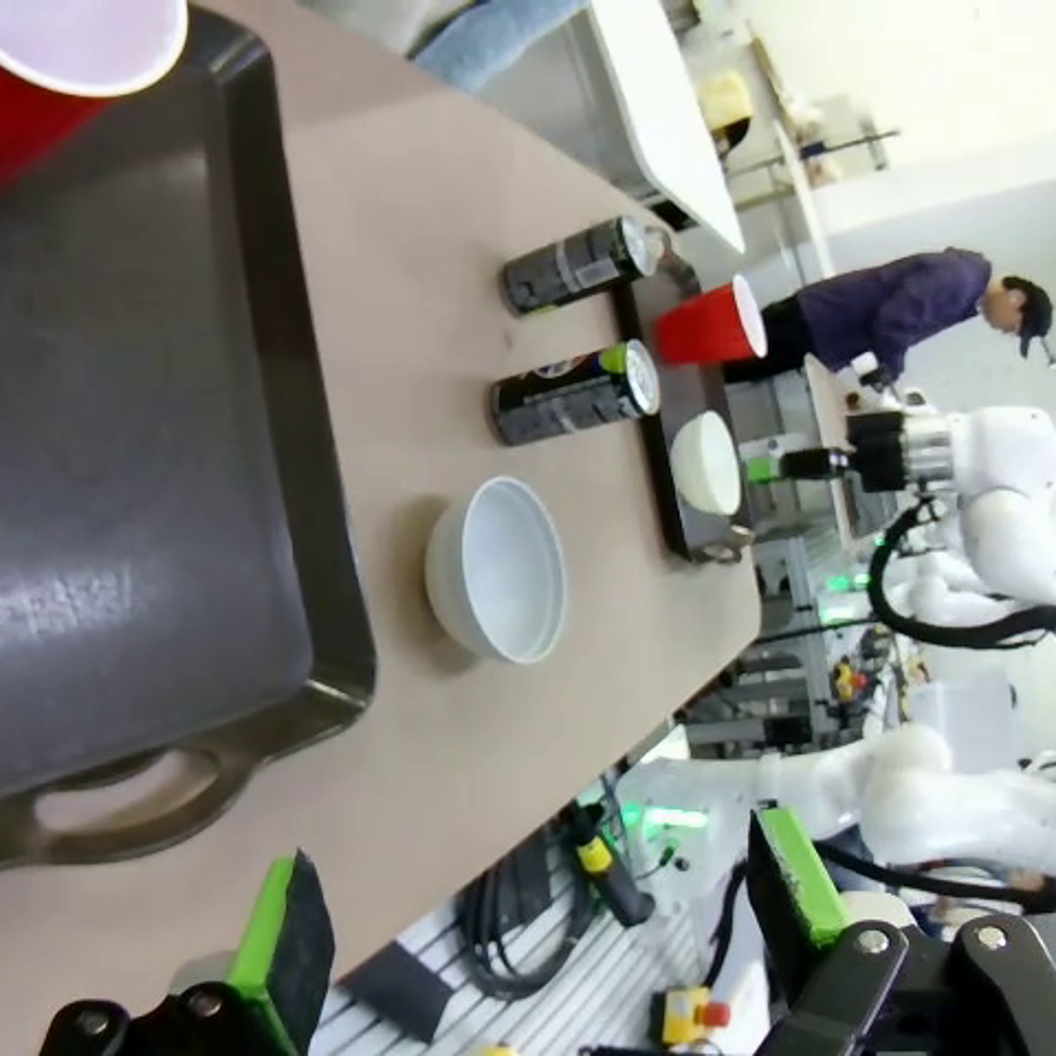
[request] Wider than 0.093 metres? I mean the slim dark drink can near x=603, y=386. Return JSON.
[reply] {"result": false}
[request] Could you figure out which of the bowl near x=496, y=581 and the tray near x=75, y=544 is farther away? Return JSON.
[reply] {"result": "bowl"}
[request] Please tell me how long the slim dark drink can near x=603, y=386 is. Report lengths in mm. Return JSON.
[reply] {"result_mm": 119}
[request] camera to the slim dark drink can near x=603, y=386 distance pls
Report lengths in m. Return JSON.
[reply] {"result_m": 0.52}
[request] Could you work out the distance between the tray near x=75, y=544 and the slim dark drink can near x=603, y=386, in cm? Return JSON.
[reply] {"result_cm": 35}
